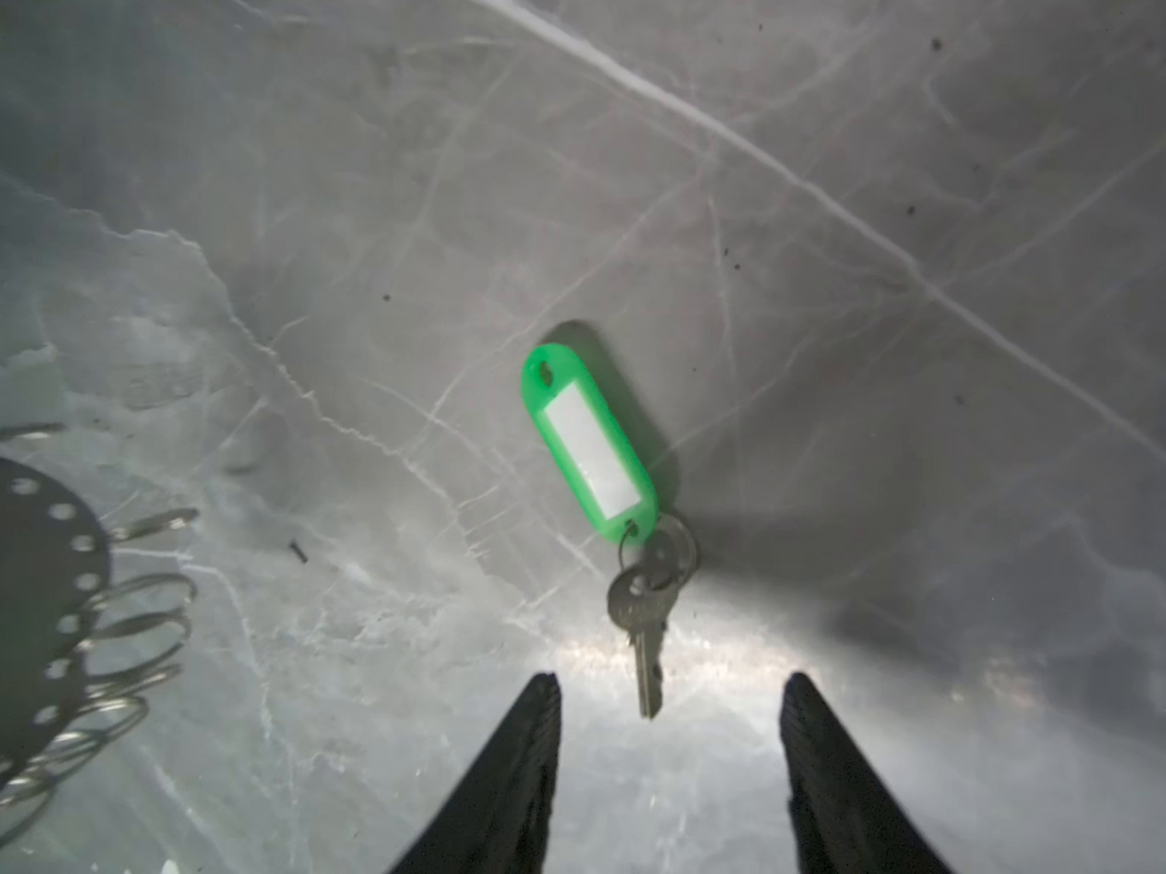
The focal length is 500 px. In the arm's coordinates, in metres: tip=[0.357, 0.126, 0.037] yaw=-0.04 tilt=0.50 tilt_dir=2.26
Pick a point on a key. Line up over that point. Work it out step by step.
Key: at (643, 593)
Spot straight below the gripper: (693, 636)
Error right in the picture: about -0.011 m
Error up in the picture: about 0.010 m
Picture right, in the arm's axes = (cos(yaw), sin(yaw)) = (cos(-0.04), sin(-0.04)) = (0.999, -0.040)
Picture up, in the arm's axes = (-sin(yaw), cos(yaw)) = (0.040, 0.999)
Move = error right * picture right + error up * picture up = -0.011 * (0.999, -0.040) + 0.010 * (0.040, 0.999) = (-0.011, 0.010) m
Target = tip + move = (0.357, 0.126) + (-0.011, 0.010) = (0.346, 0.136) m
Distance to move = sqrt((-0.011)^2 + 0.010^2) = 0.015 m
Lined up already (within 0.02 m)? 0.015 < 0.02, so yes
